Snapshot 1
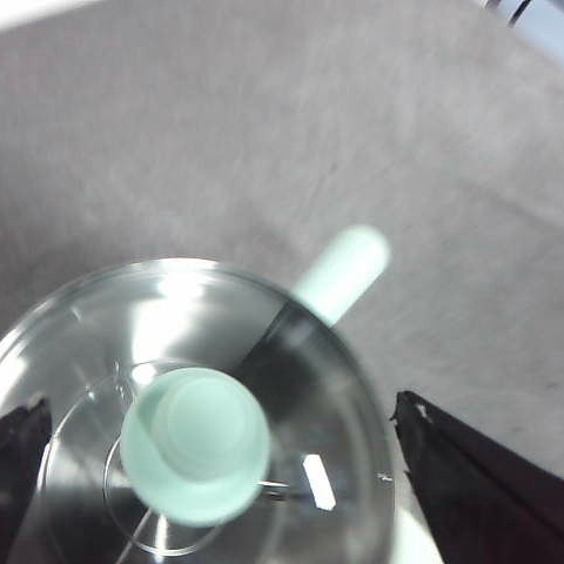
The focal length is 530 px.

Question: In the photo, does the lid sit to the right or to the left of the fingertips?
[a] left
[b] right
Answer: [a]

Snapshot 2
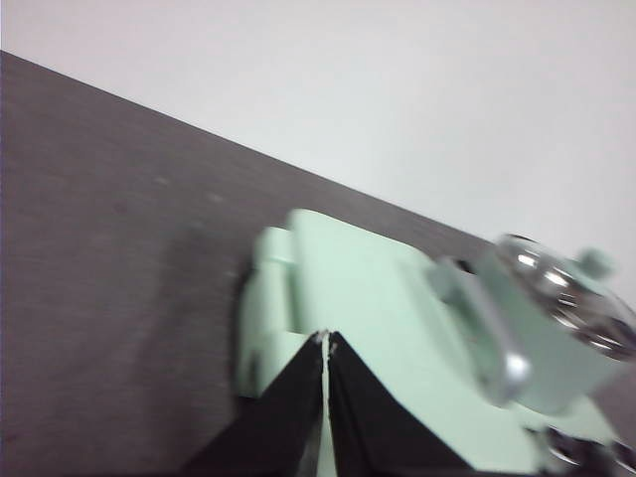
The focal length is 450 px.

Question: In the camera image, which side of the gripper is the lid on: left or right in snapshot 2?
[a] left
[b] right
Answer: [b]

